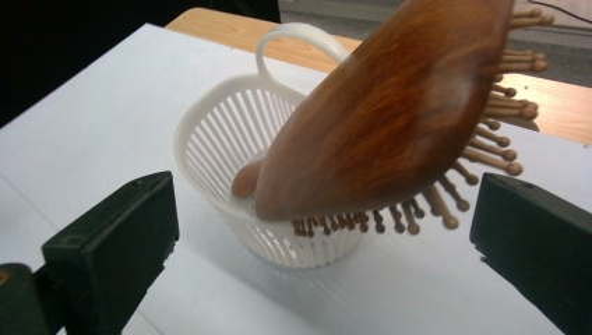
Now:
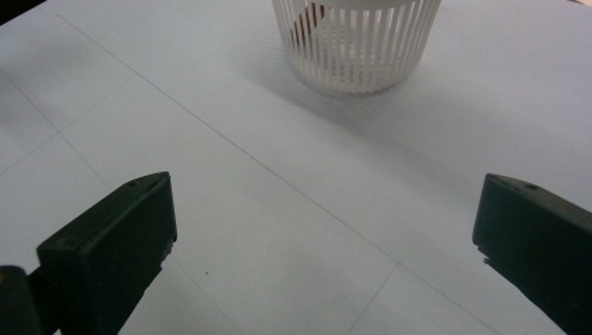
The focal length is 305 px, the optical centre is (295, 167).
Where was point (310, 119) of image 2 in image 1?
[259, 303]
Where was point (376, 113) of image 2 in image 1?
[330, 291]
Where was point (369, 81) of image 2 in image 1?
[317, 259]
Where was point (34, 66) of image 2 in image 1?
out of view
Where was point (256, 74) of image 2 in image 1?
[199, 239]
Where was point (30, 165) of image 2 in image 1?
out of view
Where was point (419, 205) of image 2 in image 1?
out of view
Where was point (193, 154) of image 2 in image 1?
out of view
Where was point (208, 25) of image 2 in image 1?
[150, 172]
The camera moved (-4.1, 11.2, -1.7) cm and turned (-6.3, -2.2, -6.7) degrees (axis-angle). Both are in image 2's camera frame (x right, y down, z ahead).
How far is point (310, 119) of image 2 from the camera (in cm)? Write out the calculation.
Match in image 1: (259, 303)
Lens distortion: small
Without the rotation = (259, 303) rotated by (6.3, 2.2, 6.7) degrees = (259, 260)
Disparity in y = 260 - 119 = 141 px
Pixels from centre = 260 - 167 = 93 px
Depth = (focal length * move down - pixels from centre * move ahead) / disparity = (305 * 11.2 - 93 * (-1.7)) / 141 = (3416 - (-158.1)) / 141 = 3574.1 / 141 = 25.3 cm
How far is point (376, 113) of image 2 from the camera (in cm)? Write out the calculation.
Match in image 1: (330, 291)
Lens distortion: small
Without the rotation = (330, 291) rotated by (6.3, 2.2, 6.7) degrees = (328, 258)
Disparity in y = 258 - 113 = 145 px
Pixels from centre = 258 - 167 = 91 px
Depth = (focal length * move down - pixels from centre * move ahead) / disparity = (305 * 11.2 - 91 * (-1.7)) / 145 = (3416 - (-154.7)) / 145 = 3570.7 / 145 = 24.6 cm
